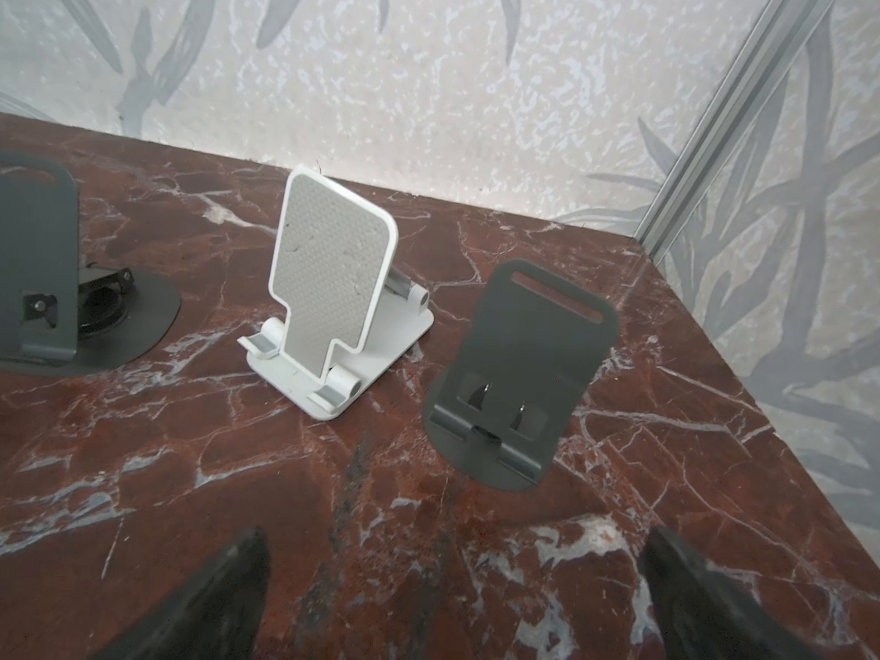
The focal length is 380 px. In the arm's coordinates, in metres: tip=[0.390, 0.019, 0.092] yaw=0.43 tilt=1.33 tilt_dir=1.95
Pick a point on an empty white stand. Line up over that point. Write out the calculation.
Empty white stand: at (329, 281)
Going straight down, the gripper lands at: (406, 637)
Error right in the image ≈ -0.055 m
Error up in the image ≈ 0.117 m
Image right, in the arm's axes = (cos(yaw), sin(yaw)) = (cos(0.43), sin(0.43)) = (0.909, 0.417)
Image up, in the arm's axes = (-sin(yaw), cos(yaw)) = (-0.417, 0.909)
Move = error right × image right + error up × image up = -0.055 × (0.909, 0.417) + 0.117 × (-0.417, 0.909) = (-0.099, 0.083) m
New position = tip + move = (0.390, 0.019) + (-0.099, 0.083) = (0.291, 0.102) m
Length of the move = √((-0.099)² + 0.083²) = 0.129 m
Lined up to begin with (within 0.02 m)? 0.129 ≥ 0.02, so no
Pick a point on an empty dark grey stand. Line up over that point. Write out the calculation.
Empty dark grey stand: at (533, 348)
Going straight down, the gripper lands at: (406, 637)
Error right in the image ≈ 0.041 m
Error up in the image ≈ 0.084 m
Image right, in the arm's axes = (cos(yaw), sin(yaw)) = (cos(0.43), sin(0.43)) = (0.909, 0.417)
Image up, in the arm's axes = (-sin(yaw), cos(yaw)) = (-0.417, 0.909)
Move = error right × image right + error up × image up = 0.041 × (0.909, 0.417) + 0.084 × (-0.417, 0.909) = (0.002, 0.093) m
New position = tip + move = (0.390, 0.019) + (0.002, 0.093) = (0.392, 0.112) m
Length of the move = √(0.002² + 0.093²) = 0.093 m
Lined up to begin with (within 0.02 m)? 0.093 ≥ 0.02, so no
